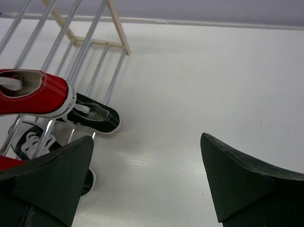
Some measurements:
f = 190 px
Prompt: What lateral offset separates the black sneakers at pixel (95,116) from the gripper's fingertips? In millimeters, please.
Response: 116 mm left

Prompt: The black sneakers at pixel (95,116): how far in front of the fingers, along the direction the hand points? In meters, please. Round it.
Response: approx. 0.17 m

